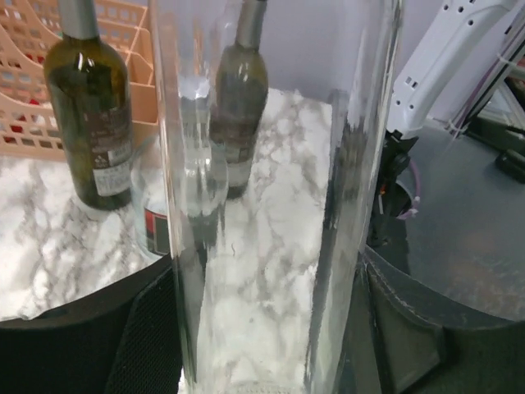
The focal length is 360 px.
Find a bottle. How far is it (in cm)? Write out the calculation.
Location: (85, 71)
Opposite edges: (54, 112), (129, 94)
Apparent size = √((129 - 54)² + (112 - 94)²) = 77 px
Physical size ≈ 7.4 cm
Distance from the camera = focal length × physical size / apparent size = 360 × 7.4 / 77 = 34.6 cm
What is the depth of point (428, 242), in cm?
57.5
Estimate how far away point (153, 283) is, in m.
0.094
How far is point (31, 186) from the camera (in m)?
0.453
